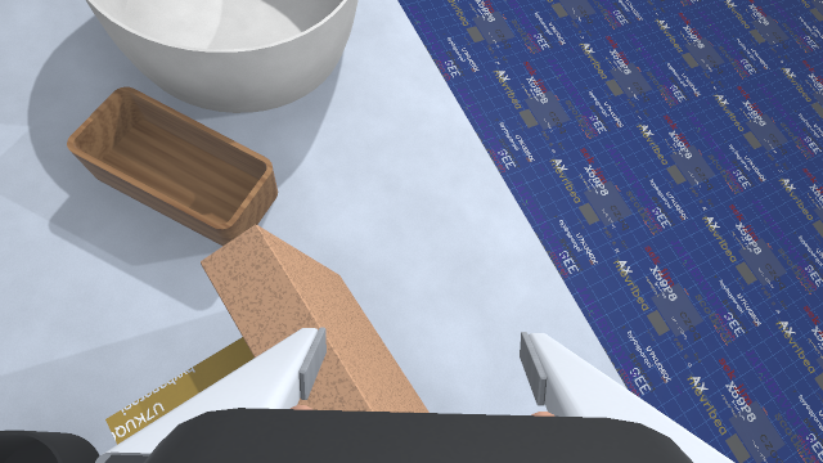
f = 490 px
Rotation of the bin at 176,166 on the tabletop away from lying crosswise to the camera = 26 deg
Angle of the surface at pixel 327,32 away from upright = 1 deg
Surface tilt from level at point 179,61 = 88 deg
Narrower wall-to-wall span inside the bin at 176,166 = 4.7cm
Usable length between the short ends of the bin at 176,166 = 10.4cm
